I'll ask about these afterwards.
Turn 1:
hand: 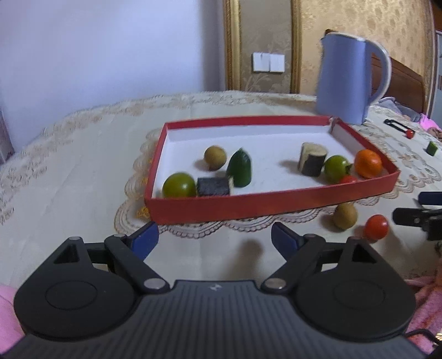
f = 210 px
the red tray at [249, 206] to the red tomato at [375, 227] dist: 13 cm.
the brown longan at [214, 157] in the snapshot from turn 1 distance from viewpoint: 24 cm.
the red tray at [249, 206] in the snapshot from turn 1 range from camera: 18 cm.
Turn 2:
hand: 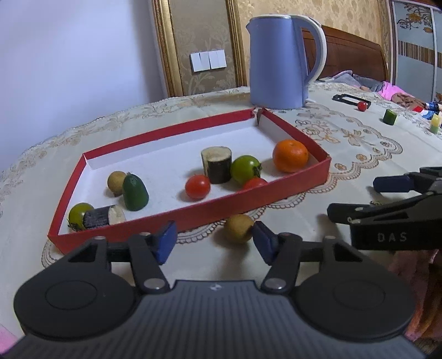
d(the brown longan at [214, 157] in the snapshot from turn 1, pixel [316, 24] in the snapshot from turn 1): 113 cm.
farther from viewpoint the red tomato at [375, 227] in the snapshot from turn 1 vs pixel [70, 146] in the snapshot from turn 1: Pixel [70, 146] in the snapshot from turn 1.
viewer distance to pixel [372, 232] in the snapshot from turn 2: 10 cm.
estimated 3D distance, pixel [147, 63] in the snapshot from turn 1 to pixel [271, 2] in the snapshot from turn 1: 64 cm.
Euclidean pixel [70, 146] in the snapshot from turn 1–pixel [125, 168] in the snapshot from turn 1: 20 cm.
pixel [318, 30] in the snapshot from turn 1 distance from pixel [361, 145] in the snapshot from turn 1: 99 cm.
